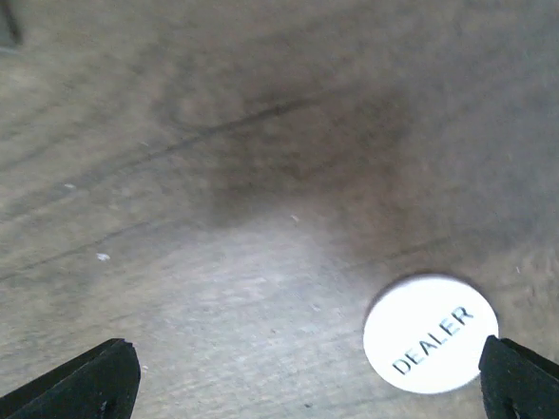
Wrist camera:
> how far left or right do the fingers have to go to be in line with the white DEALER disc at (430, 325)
0.044 m to the right
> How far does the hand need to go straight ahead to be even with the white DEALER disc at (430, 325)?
About 0.035 m
